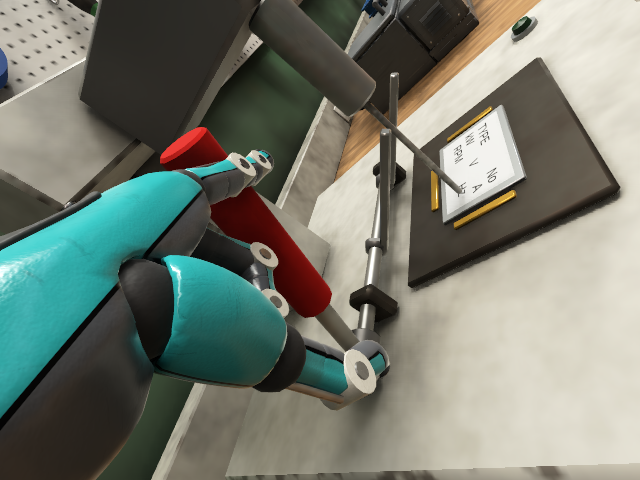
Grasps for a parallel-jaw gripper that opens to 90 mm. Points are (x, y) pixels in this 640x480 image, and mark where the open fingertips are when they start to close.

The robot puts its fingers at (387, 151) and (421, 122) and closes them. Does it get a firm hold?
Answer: Yes

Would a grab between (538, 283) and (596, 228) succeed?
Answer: No

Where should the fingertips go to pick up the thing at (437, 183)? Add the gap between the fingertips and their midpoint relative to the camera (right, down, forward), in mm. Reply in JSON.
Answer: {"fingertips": [[380, 151], [432, 109]], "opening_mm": 41, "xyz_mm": [52, -66, 216]}

